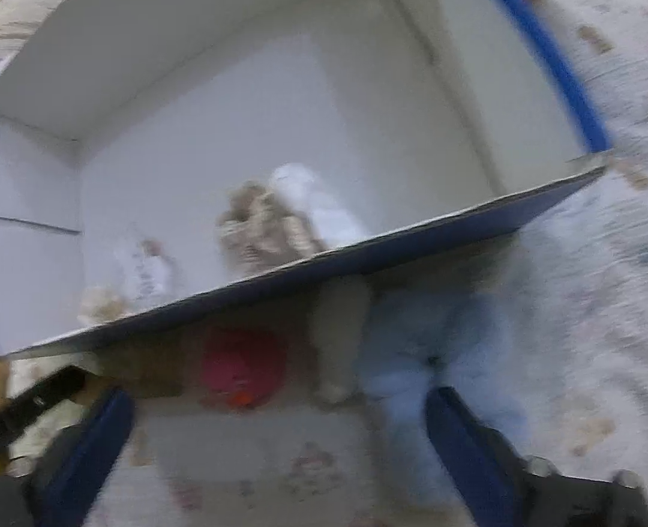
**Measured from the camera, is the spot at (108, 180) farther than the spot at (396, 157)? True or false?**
true

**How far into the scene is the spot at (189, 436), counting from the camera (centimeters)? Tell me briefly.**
19.9 centimetres or so.

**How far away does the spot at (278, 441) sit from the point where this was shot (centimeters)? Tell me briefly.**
Close to 18.1 centimetres.

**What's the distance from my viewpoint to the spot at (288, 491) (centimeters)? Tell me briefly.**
About 16.7 centimetres from the camera.

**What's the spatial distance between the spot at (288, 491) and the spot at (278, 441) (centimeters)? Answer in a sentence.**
My estimate is 2.9 centimetres.

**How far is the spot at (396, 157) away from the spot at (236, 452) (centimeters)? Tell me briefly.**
19.1 centimetres

